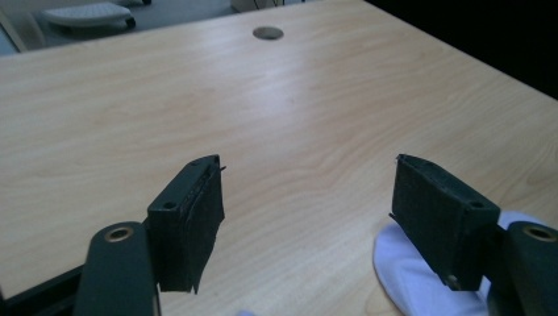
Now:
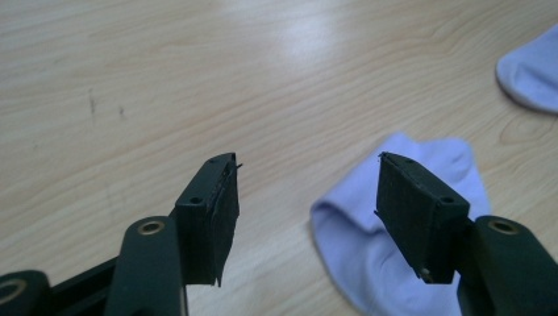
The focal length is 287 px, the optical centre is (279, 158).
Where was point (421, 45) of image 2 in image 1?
[305, 178]
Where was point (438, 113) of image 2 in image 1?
[305, 272]
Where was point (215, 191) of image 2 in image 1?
on the gripper
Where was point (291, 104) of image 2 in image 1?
hidden
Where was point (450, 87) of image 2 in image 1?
[325, 234]
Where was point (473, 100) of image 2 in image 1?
[345, 252]
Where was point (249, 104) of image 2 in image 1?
hidden
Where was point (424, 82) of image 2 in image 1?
[298, 227]
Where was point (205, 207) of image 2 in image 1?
on the gripper
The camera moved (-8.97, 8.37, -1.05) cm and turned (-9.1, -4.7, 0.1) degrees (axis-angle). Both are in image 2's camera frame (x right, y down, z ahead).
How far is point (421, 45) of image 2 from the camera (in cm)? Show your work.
In image 1: (305, 178)
Lens distortion: small
Corrected for the turn = (305, 178) rotated by (9.1, 4.7, -0.1) degrees = (329, 132)
Parallax in x = 329 - 421 = -92 px
Pixels from centre = 329 - 279 = 50 px
Depth = (focal length * move right - pixels from centre * move ahead) / parallax = (287 * (-8.97) - 50 * (-1.05)) / (-92) = (-2574.39 - (-52.5)) / (-92) = -2521.89 / (-92) = 27.4 cm
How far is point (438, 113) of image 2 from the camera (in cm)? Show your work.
In image 1: (305, 272)
Lens distortion: small
Corrected for the turn = (305, 272) rotated by (9.1, 4.7, -0.1) degrees = (327, 223)
Parallax in x = 327 - 438 = -111 px
Pixels from centre = 327 - 279 = 48 px
Depth = (focal length * move right - pixels from centre * move ahead) / parallax = (287 * (-8.97) - 48 * (-1.05)) / (-111) = (-2574.39 - (-50.4)) / (-111) = -2523.99 / (-111) = 22.7 cm
